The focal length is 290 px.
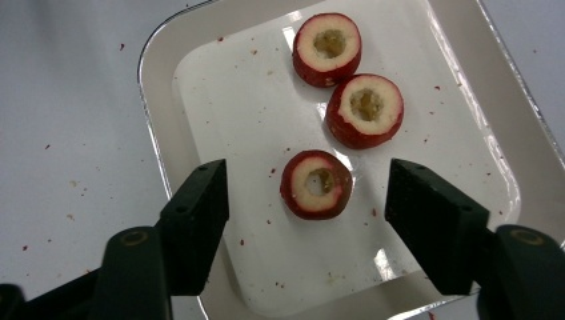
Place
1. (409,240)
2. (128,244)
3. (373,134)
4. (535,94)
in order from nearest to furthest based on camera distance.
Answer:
(128,244)
(409,240)
(373,134)
(535,94)

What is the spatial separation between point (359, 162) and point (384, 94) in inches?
1.26

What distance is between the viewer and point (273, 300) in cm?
12.4

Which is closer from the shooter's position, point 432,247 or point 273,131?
point 432,247

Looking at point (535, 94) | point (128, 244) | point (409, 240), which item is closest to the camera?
point (128, 244)

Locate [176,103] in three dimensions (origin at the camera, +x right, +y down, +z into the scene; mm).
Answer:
(-51, -27, 140)

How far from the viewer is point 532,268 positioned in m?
0.052

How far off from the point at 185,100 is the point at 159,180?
1.60 inches

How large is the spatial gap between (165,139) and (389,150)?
10.0 centimetres

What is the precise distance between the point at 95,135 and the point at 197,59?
0.064 m

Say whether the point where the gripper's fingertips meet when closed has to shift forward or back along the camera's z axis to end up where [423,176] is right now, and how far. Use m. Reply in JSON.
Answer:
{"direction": "back", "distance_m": 0.032}

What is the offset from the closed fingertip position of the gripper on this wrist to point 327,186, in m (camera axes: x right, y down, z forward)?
(0.009, 0.004, 0.005)

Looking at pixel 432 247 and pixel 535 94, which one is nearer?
pixel 432 247

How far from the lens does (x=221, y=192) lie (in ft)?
0.311

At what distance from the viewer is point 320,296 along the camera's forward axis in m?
0.123

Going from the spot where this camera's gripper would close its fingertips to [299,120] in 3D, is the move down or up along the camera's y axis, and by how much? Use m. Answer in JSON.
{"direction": "up", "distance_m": 0.025}

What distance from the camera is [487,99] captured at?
0.417ft

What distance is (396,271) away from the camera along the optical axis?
0.123 metres

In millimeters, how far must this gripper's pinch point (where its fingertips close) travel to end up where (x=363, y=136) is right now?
28

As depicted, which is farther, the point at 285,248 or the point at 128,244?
the point at 285,248

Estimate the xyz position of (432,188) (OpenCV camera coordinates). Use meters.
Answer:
(0.039, 0.007, 0.074)

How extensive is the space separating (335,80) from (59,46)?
14.7 cm

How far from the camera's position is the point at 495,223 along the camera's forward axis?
0.123 meters

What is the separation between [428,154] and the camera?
129mm

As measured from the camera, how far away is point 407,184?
85 millimetres

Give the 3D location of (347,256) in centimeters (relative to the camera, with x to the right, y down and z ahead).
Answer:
(2.8, 4.2, 12.5)

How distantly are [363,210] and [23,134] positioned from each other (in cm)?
17.2
